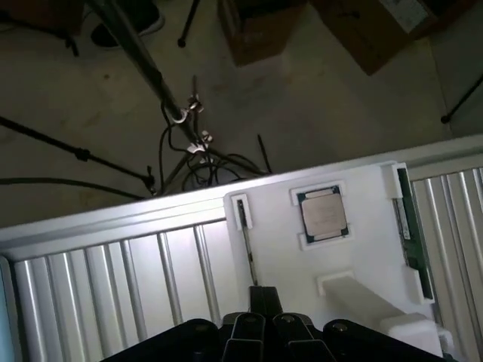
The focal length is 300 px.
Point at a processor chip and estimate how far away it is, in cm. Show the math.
Pixel: (321, 205)
Edge pixels: (317, 190), (328, 238)
Size in pixels = sqrt((328 - 317)^2 + (238 - 190)^2) = 49 px
Actual size: about 5.0 cm
Distance = focal length * actual size / size in pixels = 300 * 5.0 / 49 = 30.6 cm
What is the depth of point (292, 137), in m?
1.175
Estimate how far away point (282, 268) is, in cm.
31.0
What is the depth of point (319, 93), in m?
1.203
